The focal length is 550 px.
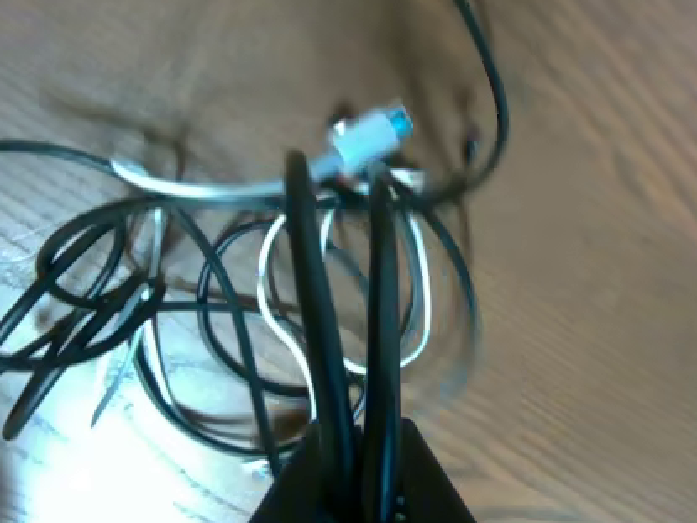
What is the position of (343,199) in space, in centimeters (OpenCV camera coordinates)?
(-0.2, -2.9, 25.9)

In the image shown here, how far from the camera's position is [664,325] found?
32.0 cm

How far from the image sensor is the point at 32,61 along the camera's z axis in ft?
0.73

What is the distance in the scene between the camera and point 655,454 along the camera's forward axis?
0.34 m

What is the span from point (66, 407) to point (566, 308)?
0.26 meters

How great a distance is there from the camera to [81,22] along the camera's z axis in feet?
0.73

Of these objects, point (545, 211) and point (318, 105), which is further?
point (545, 211)

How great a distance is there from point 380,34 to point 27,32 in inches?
5.80

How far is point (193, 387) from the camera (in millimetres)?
267

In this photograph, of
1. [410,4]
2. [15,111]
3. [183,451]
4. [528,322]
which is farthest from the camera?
[528,322]

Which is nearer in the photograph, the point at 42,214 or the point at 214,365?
the point at 42,214

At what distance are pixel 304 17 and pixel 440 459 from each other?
0.788 feet

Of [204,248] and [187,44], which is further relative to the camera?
[204,248]

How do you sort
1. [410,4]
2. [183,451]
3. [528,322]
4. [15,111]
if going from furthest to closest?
[528,322], [183,451], [410,4], [15,111]

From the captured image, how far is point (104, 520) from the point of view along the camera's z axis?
27.2 cm

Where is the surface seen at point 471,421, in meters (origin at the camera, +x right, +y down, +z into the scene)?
(0.069, 0.090, 0.305)

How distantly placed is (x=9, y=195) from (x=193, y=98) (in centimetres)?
8.7

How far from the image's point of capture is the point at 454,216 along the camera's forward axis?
0.908ft

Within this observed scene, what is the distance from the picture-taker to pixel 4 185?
9.09 inches

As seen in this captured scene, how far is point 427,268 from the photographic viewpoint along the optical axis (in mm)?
279

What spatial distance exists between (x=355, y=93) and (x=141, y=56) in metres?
0.09

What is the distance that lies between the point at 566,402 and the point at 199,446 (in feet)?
0.68

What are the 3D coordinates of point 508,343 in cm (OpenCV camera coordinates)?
(8.8, 4.5, 29.9)
